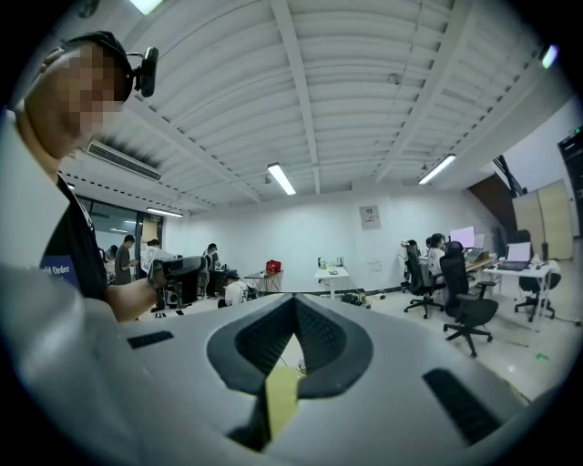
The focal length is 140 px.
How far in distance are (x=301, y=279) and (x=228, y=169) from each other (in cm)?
307.0

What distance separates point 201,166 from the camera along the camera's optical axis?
226.3 centimetres

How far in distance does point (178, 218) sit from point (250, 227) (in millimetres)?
3027

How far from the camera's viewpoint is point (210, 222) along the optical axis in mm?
4341

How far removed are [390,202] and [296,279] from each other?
309.2cm

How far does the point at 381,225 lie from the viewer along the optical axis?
299.7cm

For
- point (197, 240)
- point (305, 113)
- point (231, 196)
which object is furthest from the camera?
point (197, 240)

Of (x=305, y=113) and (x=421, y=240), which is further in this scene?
(x=421, y=240)

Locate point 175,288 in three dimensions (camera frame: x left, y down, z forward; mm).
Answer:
(260, 132, 232)

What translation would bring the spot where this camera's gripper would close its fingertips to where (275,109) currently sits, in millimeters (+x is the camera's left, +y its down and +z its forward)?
(222, -1498, 1256)

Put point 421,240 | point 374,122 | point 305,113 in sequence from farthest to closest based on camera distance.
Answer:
1. point 421,240
2. point 374,122
3. point 305,113

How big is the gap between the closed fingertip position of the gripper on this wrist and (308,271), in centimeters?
346.5

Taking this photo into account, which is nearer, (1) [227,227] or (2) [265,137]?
(2) [265,137]

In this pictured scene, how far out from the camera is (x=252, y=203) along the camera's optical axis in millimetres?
4070

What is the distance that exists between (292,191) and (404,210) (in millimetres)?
2816

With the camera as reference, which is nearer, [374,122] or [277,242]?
[374,122]

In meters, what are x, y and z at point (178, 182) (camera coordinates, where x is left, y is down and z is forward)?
(2.766, -1.107, 2.654)

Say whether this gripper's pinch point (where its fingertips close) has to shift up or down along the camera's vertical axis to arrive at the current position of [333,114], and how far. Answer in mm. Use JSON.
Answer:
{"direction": "up", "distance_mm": 1533}

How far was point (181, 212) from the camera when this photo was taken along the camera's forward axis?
14.380ft

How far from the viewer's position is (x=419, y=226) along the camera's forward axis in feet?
9.13

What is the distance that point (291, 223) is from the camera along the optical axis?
12.068 ft

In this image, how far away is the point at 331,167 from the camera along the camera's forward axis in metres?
2.77

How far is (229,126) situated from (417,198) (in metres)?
4.42

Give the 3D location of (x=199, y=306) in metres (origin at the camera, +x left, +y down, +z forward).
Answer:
(2.165, 1.785, 2.557)

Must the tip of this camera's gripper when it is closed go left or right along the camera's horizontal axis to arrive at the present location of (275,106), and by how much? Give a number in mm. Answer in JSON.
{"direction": "left", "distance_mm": 217}

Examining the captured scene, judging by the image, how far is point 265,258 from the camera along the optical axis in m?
3.70

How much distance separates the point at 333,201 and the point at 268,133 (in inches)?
92.19
